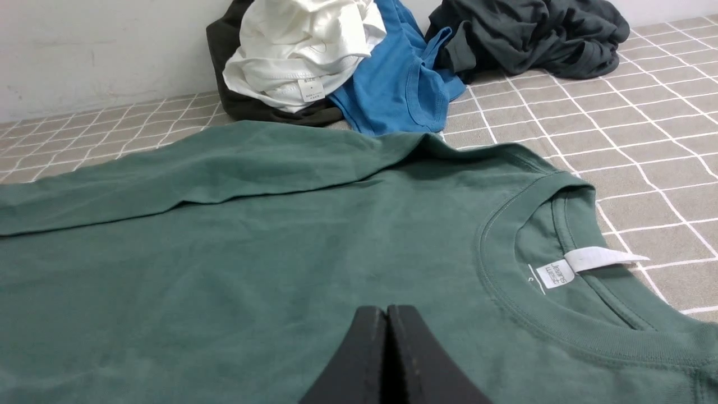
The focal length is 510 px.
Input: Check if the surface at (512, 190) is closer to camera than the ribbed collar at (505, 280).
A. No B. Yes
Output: A
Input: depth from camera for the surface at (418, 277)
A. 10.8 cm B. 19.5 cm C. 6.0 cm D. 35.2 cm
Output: D
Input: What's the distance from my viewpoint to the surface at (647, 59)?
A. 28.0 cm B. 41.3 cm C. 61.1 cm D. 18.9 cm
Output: C
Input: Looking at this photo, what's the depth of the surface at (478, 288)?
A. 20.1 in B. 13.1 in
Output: B
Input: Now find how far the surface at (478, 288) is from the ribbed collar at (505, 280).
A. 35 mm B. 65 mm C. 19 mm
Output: C
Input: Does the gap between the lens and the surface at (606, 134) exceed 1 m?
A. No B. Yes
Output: A
